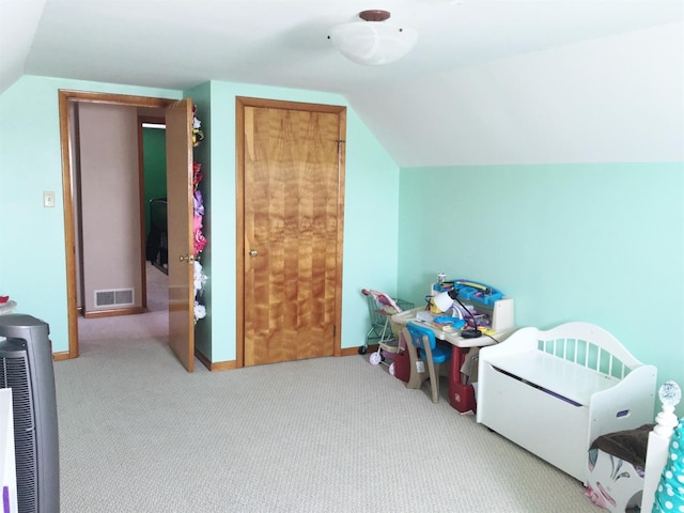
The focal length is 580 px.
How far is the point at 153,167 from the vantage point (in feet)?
31.4

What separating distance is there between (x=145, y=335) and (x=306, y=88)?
2.60 m

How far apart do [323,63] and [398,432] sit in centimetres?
208

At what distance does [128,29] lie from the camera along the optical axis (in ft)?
8.66

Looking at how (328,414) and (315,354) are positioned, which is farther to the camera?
(315,354)

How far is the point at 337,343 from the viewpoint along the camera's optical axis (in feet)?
14.9

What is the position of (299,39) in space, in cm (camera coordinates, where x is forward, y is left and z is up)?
(271, 20, 101)

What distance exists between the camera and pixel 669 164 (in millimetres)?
2699

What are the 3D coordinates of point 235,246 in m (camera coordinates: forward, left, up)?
(4.12, 0.75, 0.07)

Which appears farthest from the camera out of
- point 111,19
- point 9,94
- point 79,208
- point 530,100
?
point 79,208

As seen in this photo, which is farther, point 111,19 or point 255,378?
point 255,378

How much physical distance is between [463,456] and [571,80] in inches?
75.0

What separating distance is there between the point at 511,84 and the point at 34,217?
332 cm

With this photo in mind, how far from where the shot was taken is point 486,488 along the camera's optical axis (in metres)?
2.63

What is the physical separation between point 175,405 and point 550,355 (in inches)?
87.7

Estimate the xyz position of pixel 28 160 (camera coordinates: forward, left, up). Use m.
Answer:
(4.07, 2.20, 0.67)

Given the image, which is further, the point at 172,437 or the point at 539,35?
the point at 172,437

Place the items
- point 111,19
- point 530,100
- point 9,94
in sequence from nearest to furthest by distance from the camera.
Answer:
point 111,19 < point 530,100 < point 9,94

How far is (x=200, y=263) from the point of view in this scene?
4.23 m

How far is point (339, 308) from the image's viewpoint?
4.54m

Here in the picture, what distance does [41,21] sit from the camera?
8.23 feet

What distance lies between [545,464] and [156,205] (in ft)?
24.7

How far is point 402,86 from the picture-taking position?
144 inches
